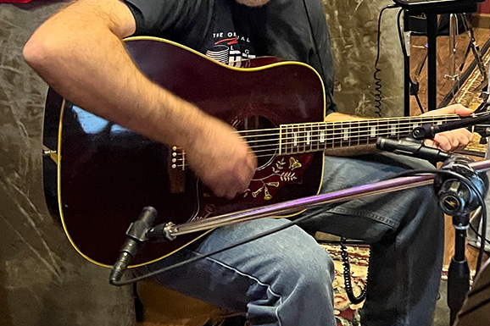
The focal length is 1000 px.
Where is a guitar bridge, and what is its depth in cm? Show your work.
Location: (177, 169)
Opposite edges: (177, 147), (177, 192)
Span in the image = 192 − 147 = 45 px
Real span ≈ 8.5 cm
Distance = focal length × real span ÷ span in the image = 1000 × 8.5 ÷ 45 = 188.9 cm
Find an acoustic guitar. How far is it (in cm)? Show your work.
Location: (163, 176)
Opposite edges: (47, 186), (454, 115)
Span in the image = √((454 − 47)² + (186 − 115)²) = 413 px
Real span ≈ 77.9 cm
Distance = focal length × real span ÷ span in the image = 1000 × 77.9 ÷ 413 = 188.6 cm
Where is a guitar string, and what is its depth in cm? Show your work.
Location: (333, 135)
Opposite edges: (178, 152), (486, 112)
Span in the image = √((486 − 178)² + (152 − 112)²) = 311 px
Real span ≈ 66.2 cm
Distance = focal length × real span ÷ span in the image = 1000 × 66.2 ÷ 311 = 212.9 cm
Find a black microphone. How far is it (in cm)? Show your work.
Location: (132, 242)
Opposite edges: (110, 283), (152, 207)
Span in the image = √((152 − 110)² + (283 − 207)²) = 87 px
Real span ≈ 14.3 cm
Distance = focal length × real span ÷ span in the image = 1000 × 14.3 ÷ 87 = 164.4 cm
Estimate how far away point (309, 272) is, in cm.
184.4
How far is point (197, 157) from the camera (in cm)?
180.7
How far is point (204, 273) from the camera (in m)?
1.880
